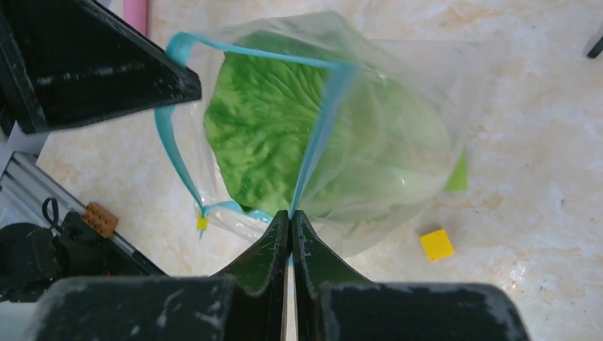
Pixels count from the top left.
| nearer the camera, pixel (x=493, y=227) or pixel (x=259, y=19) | Pixel (x=493, y=227). |
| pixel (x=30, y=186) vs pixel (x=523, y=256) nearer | Pixel (x=523, y=256). |
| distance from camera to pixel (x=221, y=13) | 46.9 cm. |
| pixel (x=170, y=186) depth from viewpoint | 45.6 cm. |
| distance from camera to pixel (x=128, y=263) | 45.2 cm. |
